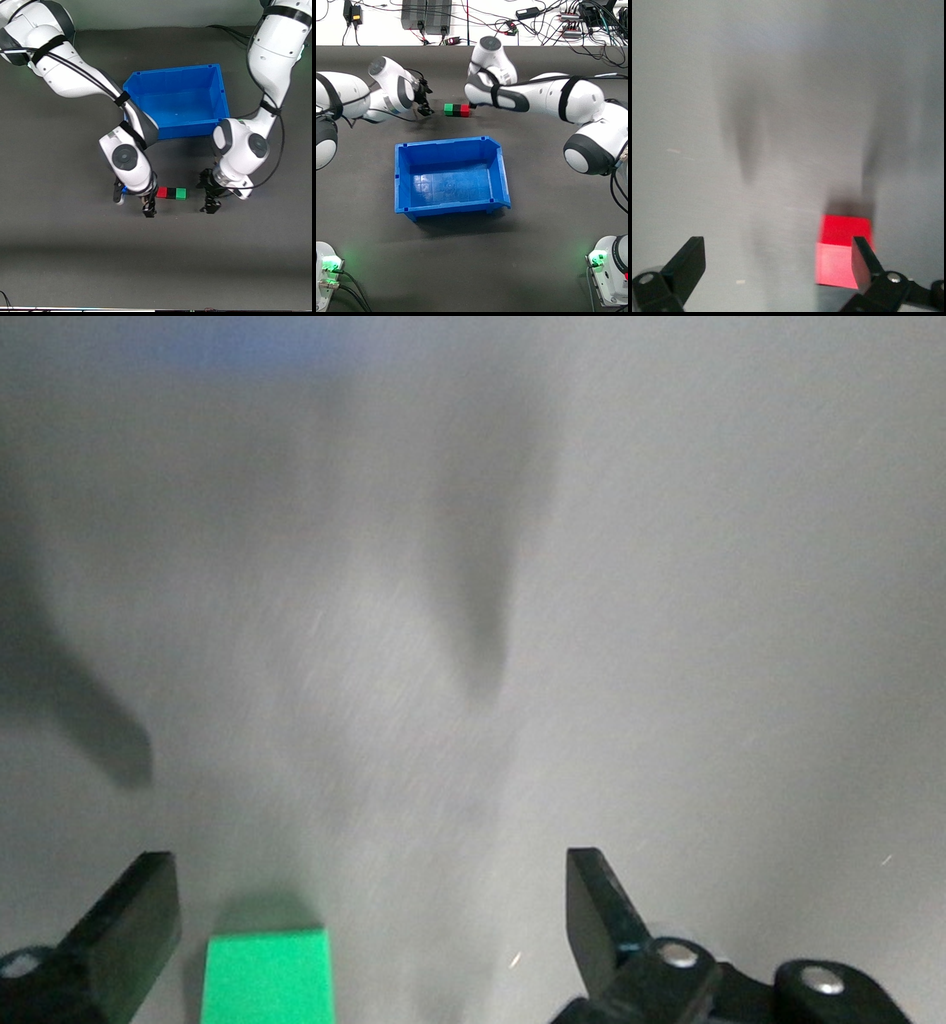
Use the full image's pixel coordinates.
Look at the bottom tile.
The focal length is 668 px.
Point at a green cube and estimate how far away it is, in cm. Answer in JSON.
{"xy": [266, 987], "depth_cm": 17.6}
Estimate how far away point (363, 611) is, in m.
0.148
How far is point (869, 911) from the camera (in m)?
0.270
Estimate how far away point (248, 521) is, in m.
0.132
